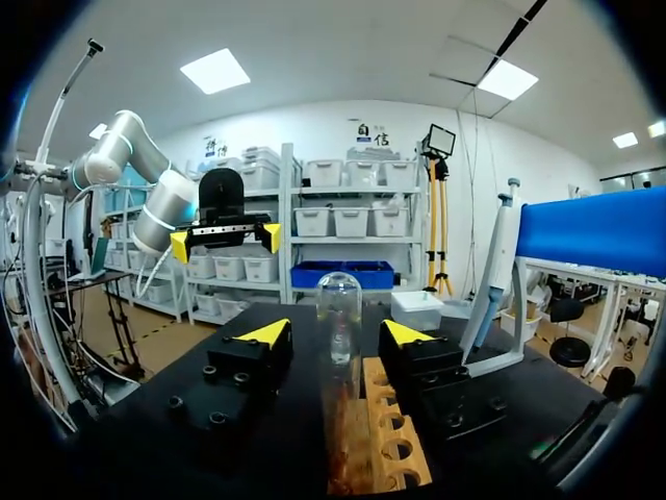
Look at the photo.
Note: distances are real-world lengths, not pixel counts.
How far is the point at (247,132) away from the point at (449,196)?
2.57 meters
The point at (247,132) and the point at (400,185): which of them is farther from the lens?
the point at (247,132)
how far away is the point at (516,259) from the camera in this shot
0.24 meters
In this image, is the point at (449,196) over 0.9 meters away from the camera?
yes
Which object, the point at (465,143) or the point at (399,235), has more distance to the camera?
the point at (465,143)
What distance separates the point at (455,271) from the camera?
2.26 meters
